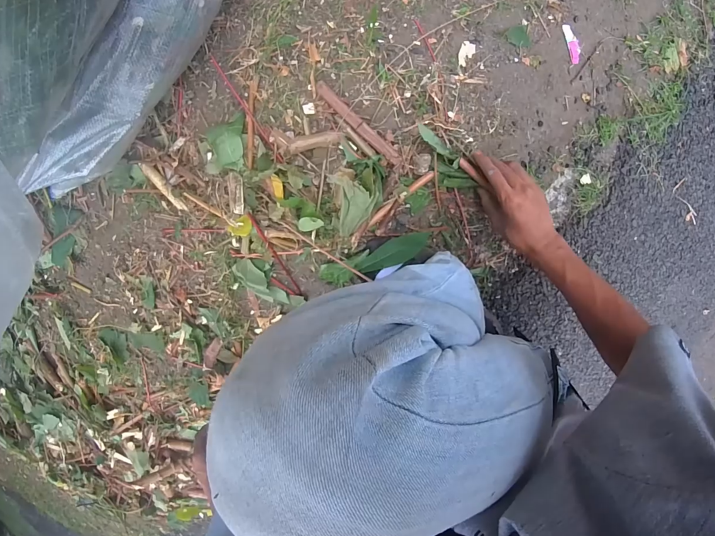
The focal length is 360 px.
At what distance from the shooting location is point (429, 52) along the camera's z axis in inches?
16.29

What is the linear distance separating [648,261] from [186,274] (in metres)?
0.835

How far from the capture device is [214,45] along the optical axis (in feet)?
1.298

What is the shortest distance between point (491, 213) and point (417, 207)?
0.109 metres

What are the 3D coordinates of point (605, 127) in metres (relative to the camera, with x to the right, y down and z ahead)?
(0.387, -0.216, 0.433)

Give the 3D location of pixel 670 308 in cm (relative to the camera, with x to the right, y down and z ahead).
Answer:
(68.3, 10.2, 56.7)

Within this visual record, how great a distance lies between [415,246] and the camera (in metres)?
0.495

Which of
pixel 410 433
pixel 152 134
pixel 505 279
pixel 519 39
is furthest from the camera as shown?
pixel 505 279

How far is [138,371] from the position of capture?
631 millimetres

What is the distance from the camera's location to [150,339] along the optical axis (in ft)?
1.904

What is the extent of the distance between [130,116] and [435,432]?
0.422 metres

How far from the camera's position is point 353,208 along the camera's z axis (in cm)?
45.6

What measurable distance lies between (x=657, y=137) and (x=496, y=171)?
1.170 ft

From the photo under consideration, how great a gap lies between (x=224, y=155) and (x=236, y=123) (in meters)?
0.046

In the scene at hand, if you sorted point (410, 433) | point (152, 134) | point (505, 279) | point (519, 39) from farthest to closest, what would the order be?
point (505, 279), point (152, 134), point (519, 39), point (410, 433)

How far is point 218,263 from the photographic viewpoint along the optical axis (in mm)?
531

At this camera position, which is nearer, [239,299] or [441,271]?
[441,271]

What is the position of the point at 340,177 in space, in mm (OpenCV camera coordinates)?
(-21, -112, 437)

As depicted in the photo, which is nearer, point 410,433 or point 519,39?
point 410,433

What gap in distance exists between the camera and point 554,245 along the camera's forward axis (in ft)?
1.349

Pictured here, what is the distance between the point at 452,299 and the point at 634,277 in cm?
44.0

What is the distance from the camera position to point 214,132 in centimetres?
43.5

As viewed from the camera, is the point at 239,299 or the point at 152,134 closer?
the point at 152,134
